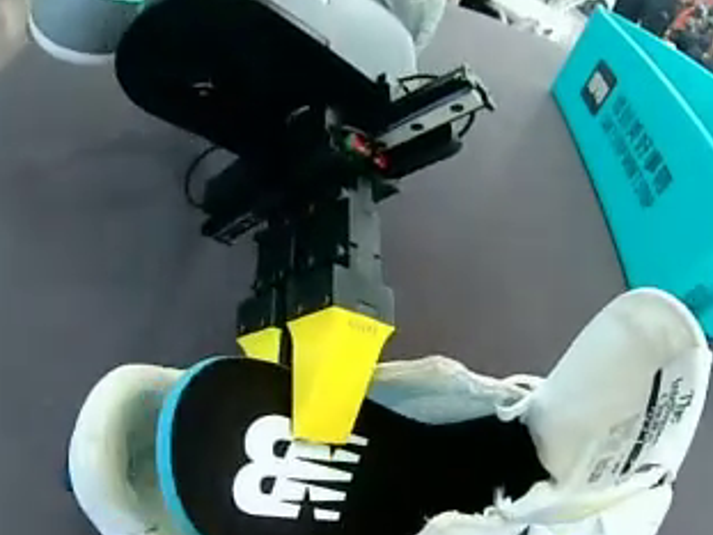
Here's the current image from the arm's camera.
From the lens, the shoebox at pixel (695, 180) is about 30.6 cm away.
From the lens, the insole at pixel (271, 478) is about 12.3 cm away.
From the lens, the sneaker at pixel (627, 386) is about 12.8 cm away.
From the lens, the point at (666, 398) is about 11.3 cm away.
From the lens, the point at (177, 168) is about 33.8 cm away.
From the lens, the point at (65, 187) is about 31.0 cm away.
